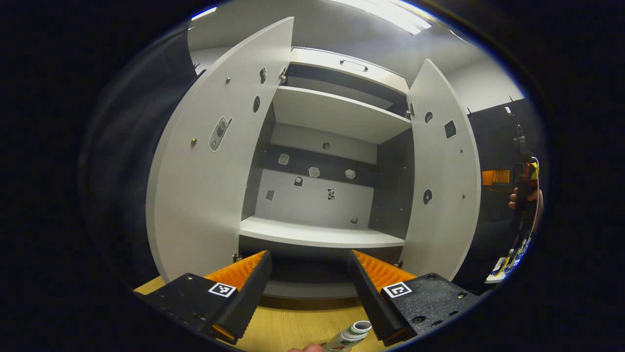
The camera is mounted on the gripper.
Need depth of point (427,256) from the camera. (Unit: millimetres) ~266 mm
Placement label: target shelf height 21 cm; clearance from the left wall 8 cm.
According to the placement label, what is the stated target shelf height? The stated target shelf height is 21 cm.
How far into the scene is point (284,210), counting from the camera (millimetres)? ~613 mm
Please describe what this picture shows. A fisheye view shows a pale cabinet with its doors open and stickers on its surfaces, with two black and orange gripper fingers in front and a hand holding a cylindrical object at the bottom.
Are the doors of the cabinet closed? No, they are open.
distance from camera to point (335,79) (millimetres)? ~489 mm
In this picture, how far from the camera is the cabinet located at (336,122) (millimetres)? ~575 mm
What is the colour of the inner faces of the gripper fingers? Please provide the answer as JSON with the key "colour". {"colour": "orange"}
